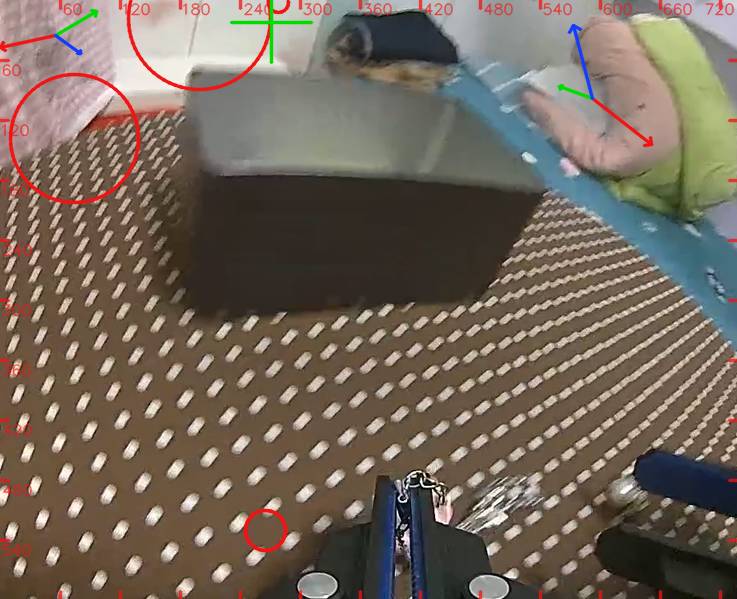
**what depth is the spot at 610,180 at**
131.2 centimetres

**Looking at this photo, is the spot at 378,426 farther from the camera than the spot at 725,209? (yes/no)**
No

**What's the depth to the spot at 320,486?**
15.3 centimetres

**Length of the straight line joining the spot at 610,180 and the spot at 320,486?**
142.9 centimetres

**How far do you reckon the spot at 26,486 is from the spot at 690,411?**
31.6 centimetres

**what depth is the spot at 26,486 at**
12.0 centimetres

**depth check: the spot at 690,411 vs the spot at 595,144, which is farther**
The spot at 595,144

